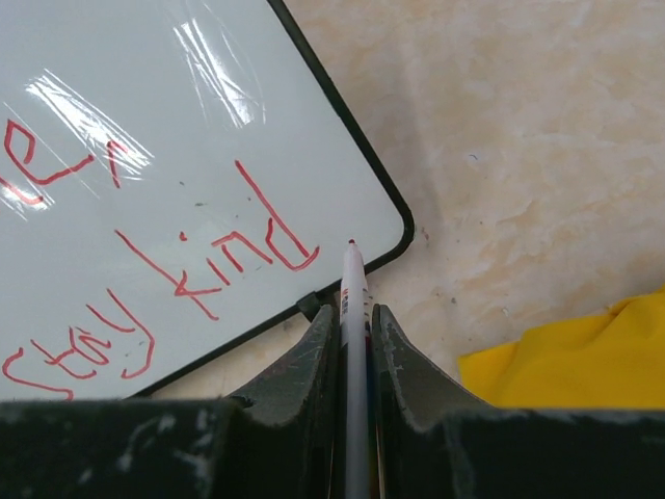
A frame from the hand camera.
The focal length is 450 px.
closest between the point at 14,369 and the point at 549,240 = the point at 549,240
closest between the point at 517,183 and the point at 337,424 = the point at 337,424
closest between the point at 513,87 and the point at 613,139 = the point at 613,139
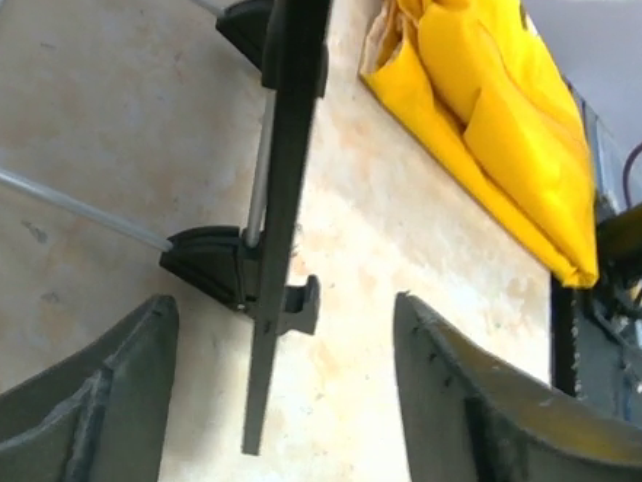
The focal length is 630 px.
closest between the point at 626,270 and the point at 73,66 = the point at 73,66
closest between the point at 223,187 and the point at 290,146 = the point at 290,146
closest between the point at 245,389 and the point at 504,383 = the point at 504,383
